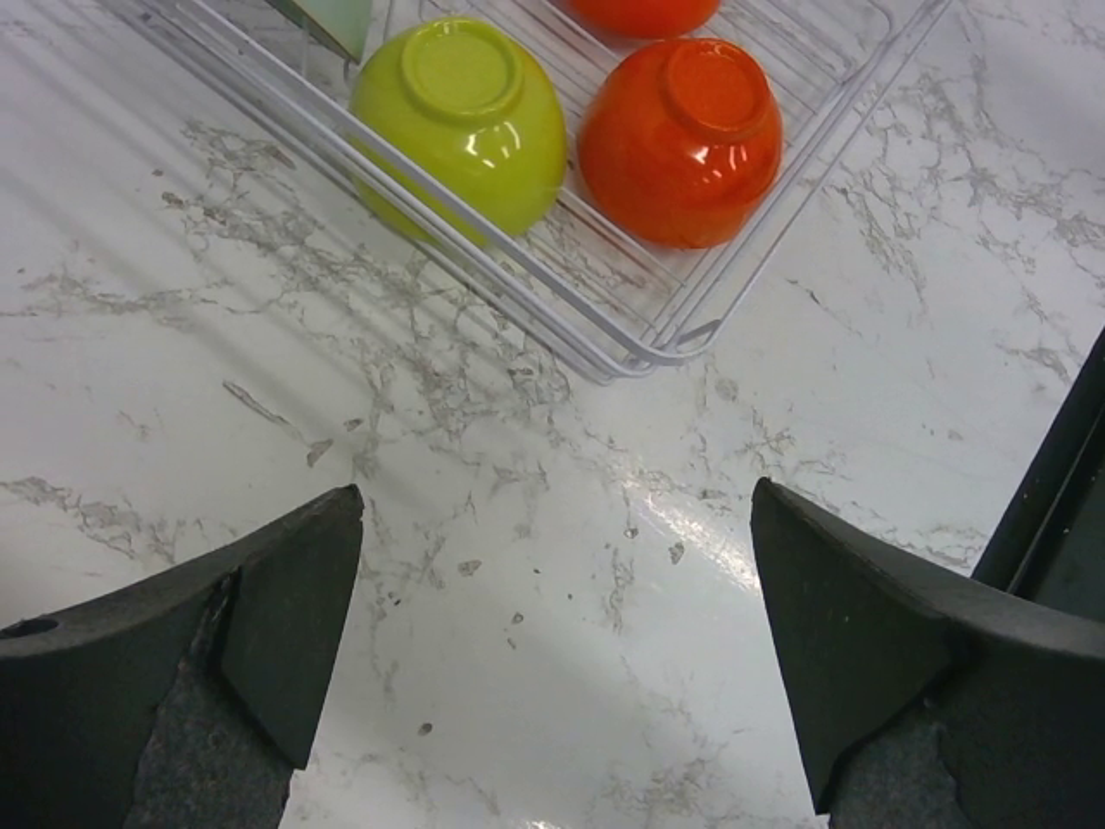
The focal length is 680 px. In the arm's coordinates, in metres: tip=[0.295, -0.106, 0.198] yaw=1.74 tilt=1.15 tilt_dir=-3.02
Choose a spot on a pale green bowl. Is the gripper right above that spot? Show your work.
Pale green bowl: pixel (451, 90)
Going straight down, the gripper lands at: (516, 558)
Offset right in the image ≈ -0.035 m
Offset up in the image ≈ 0.194 m
Image right, in the arm's axes = (cos(yaw), sin(yaw)) = (cos(1.74), sin(1.74)) = (-0.168, 0.986)
Image up, in the arm's axes = (-sin(yaw), cos(yaw)) = (-0.986, -0.168)
Move = offset right × image right + offset up × image up = -0.035 × (-0.168, 0.986) + 0.194 × (-0.986, -0.168) = (-0.185, -0.067) m
New position = tip + move = (0.295, -0.106) + (-0.185, -0.067) = (0.110, -0.173) m
Distance to move = √((-0.185)² + (-0.067)²) = 0.197 m
Lined up (within 0.02 m)? 0.197 ≥ 0.02, so no
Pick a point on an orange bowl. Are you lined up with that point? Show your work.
Orange bowl: pixel (681, 133)
Going straight down, the gripper lands at: (516, 558)
Offset right in the image ≈ 0.071 m
Offset up in the image ≈ 0.192 m
Image right, in the arm's axes = (cos(yaw), sin(yaw)) = (cos(1.74), sin(1.74)) = (-0.168, 0.986)
Image up, in the arm's axes = (-sin(yaw), cos(yaw)) = (-0.986, -0.168)
Move = offset right × image right + offset up × image up = 0.071 × (-0.168, 0.986) + 0.192 × (-0.986, -0.168) = (-0.201, 0.038) m
New position = tip + move = (0.295, -0.106) + (-0.201, 0.038) = (0.094, -0.068) m
Distance to move = √((-0.201)² + 0.038²) = 0.205 m
Lined up (within 0.02 m)? 0.205 ≥ 0.02, so no
